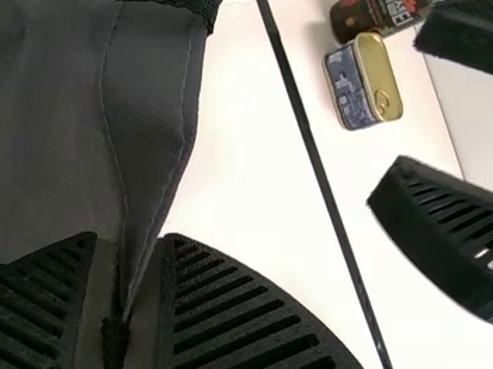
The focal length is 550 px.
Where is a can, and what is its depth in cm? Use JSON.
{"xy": [357, 68], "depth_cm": 58.2}
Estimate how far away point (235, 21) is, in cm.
54.7
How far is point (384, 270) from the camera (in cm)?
61.5
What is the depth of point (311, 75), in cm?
60.1
